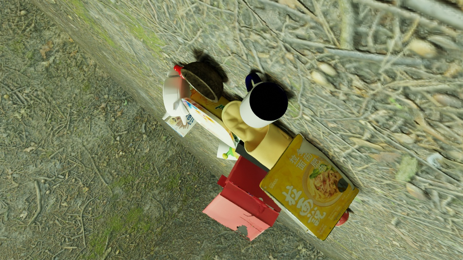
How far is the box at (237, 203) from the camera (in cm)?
113.0
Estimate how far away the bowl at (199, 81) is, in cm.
83.6
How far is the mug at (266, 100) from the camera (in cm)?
69.0
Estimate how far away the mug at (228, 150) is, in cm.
136.0
